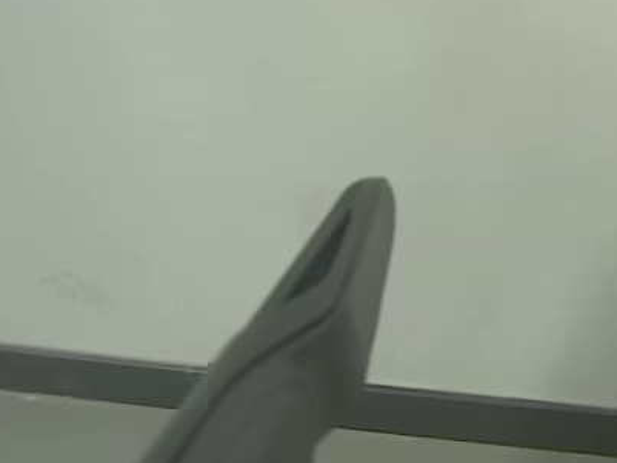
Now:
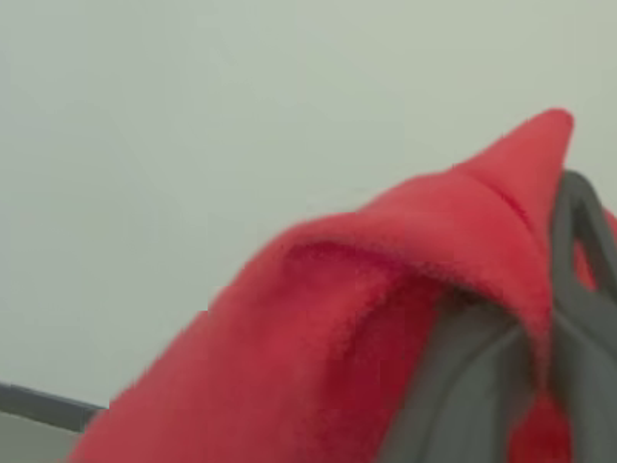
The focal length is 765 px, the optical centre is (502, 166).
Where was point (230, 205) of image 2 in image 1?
out of view
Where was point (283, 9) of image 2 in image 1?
out of view
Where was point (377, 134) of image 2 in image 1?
out of view
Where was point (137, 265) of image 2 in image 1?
out of view
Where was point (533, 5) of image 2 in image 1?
out of view
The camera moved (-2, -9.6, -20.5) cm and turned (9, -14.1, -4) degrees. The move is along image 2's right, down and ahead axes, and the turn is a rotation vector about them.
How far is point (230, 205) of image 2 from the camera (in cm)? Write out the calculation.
Match in image 1: out of view, so can't triangulate
Estimated depth ≈ 67.0 cm
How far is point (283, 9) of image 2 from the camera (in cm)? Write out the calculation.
Match in image 1: out of view, so can't triangulate
Estimated depth ≈ 55.7 cm
